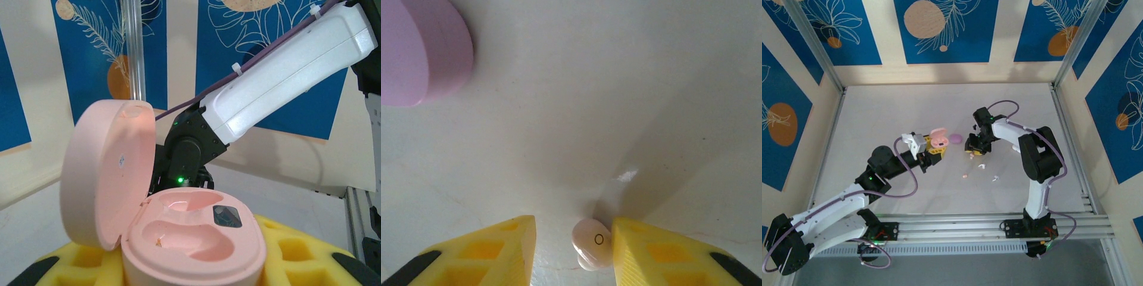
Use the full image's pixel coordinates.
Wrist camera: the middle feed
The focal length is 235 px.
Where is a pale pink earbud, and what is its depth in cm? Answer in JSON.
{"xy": [592, 241], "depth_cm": 9.3}
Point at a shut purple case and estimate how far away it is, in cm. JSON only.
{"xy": [422, 53], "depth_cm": 7.0}
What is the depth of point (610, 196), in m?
0.095
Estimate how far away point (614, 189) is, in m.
0.093
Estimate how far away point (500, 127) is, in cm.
10.3
